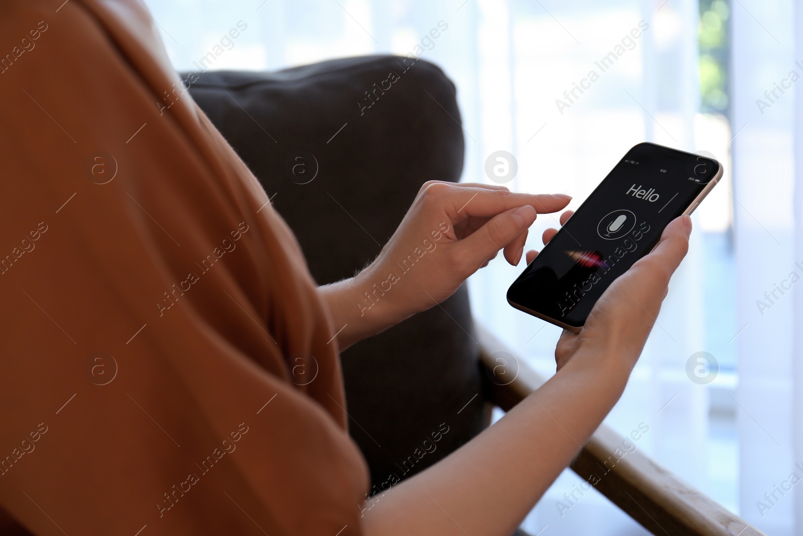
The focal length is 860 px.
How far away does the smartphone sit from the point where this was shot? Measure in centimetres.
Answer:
48.2 centimeters
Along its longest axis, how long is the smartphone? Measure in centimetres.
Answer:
13.0 centimeters
